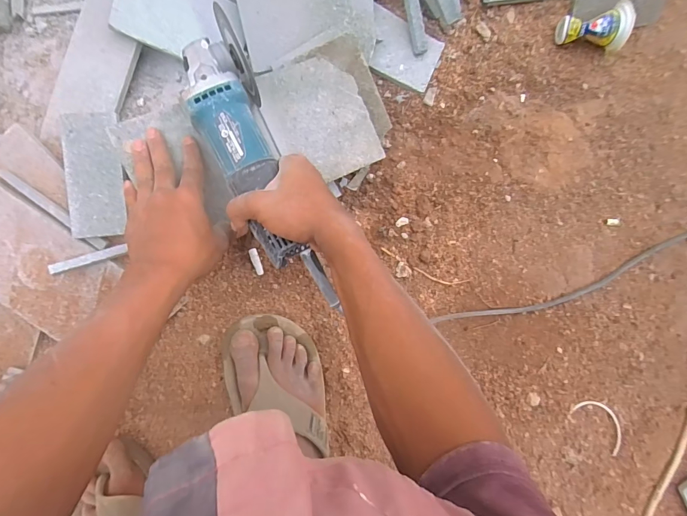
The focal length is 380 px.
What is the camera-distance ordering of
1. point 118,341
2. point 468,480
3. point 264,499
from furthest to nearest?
point 118,341 > point 468,480 > point 264,499

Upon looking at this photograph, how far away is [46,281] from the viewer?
474mm

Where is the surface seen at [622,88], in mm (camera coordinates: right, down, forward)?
(448, -273, 609)

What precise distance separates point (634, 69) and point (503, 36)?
0.747ft

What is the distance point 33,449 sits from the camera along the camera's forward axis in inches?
8.73

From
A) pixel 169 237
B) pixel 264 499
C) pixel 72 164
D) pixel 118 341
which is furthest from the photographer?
pixel 72 164

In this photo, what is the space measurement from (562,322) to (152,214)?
1.859 ft

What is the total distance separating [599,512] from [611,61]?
0.699 m

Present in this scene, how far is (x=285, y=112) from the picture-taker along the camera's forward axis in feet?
1.535

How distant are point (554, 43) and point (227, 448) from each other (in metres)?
0.749

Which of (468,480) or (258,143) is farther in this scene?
(258,143)

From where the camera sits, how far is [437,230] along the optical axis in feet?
1.833

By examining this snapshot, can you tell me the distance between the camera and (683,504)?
0.569m

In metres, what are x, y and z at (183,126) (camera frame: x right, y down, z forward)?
(-0.184, -0.151, 0.431)

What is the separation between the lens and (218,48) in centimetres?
39.2

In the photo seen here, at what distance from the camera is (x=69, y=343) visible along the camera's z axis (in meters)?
0.272

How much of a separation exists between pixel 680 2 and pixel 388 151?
58.4 centimetres

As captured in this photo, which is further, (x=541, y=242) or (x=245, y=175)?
(x=541, y=242)

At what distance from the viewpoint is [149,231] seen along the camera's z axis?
363 mm

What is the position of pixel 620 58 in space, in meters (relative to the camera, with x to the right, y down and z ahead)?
(0.456, -0.329, 0.624)

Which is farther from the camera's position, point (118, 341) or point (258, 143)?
point (258, 143)

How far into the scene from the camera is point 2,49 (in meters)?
0.485

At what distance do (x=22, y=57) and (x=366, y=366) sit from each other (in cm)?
58.6
